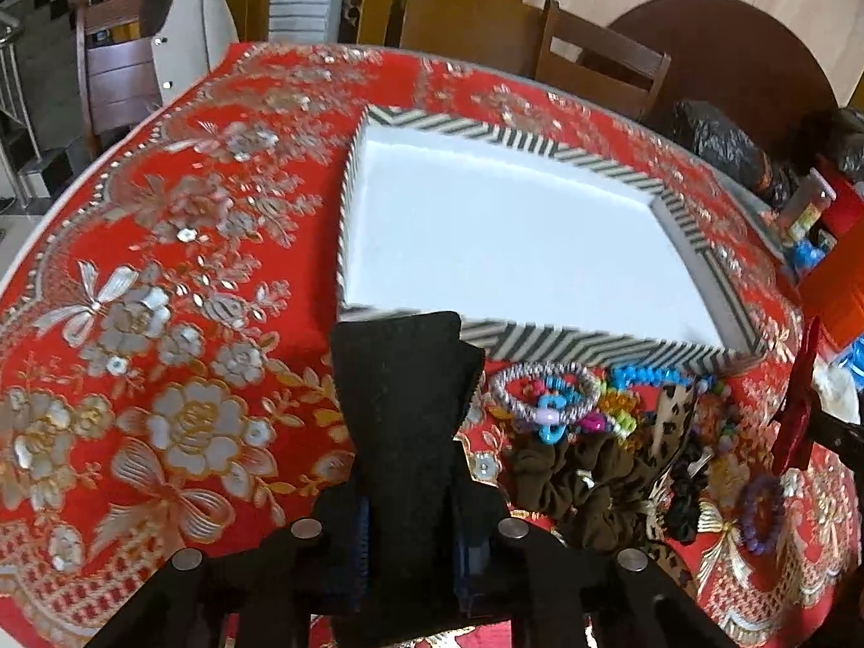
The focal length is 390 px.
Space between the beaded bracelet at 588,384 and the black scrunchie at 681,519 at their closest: 5.6 centimetres
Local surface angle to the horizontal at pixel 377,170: 3°
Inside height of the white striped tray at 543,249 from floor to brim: 3.4 centimetres
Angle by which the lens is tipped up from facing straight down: 38°
